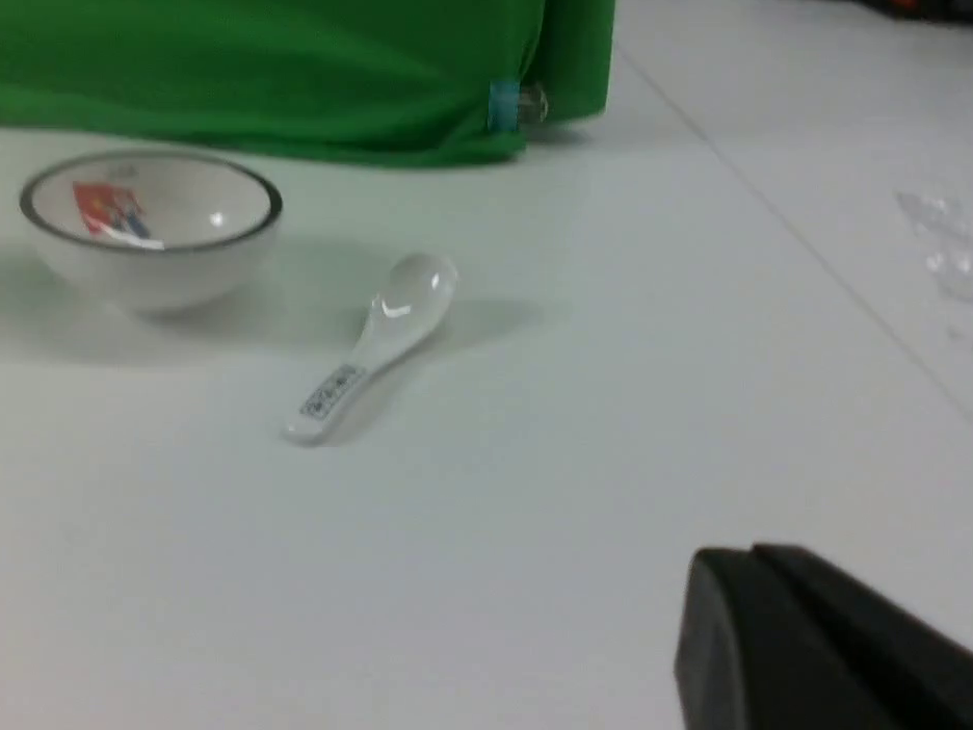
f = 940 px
Prompt: Could you tell me whether the bowl at [155, 218] would fit into a gap 8.1 inches wide?
Response: Yes

Prompt: camera to the bowl at [155, 218] distance pls
Response: 17.8 inches

Prompt: Can you tell how far the plain white spoon at [410, 305] is from the camera?
Response: 17.0 inches

